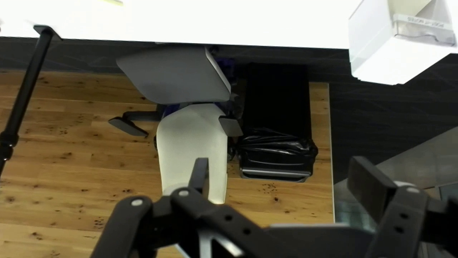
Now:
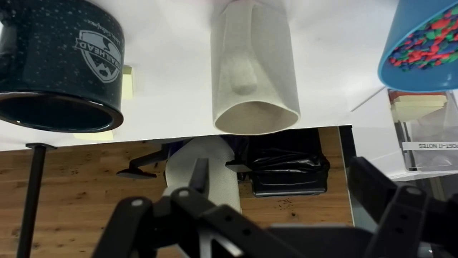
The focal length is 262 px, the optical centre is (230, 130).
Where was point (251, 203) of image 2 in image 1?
[236, 183]
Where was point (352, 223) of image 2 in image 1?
[333, 214]
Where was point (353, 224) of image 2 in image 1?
[335, 217]
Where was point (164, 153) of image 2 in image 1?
[159, 113]
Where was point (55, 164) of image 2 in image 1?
[46, 122]
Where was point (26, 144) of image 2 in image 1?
[34, 26]
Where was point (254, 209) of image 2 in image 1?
[238, 189]
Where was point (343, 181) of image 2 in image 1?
[329, 173]
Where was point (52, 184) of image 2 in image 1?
[38, 141]
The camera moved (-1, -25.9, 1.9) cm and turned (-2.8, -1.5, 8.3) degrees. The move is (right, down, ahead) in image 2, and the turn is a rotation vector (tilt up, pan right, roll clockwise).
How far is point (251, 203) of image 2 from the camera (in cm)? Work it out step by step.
Same point in image 1: (236, 183)
Lens distortion: small
Corrected for the turn = (236, 183) rotated by (2.8, 1.5, -8.3) degrees = (249, 168)
Disparity in y = 168 − 203 = -35 px
Pixels from centre = 168 − 130 = 38 px
Depth = (focal length × move down − pixels from centre × move ahead) / disparity = (262 × (-25.9) − 38 × 1.9) / (-35) = (-6785.8 − 72.2) / (-35) = -6858 / (-35) = 195.9 cm
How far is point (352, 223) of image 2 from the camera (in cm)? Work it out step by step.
Same point in image 1: (333, 214)
Lens distortion: small
Corrected for the turn = (333, 214) rotated by (2.8, 1.5, -8.3) degrees = (350, 185)
Disparity in y = 185 − 223 = -38 px
Pixels from centre = 185 − 130 = 55 px
Depth = (focal length × move down − pixels from centre × move ahead) / disparity = (262 × (-25.9) − 55 × 1.9) / (-38) = (-6785.8 − 104.5) / (-38) = -6890.3 / (-38) = 181.3 cm
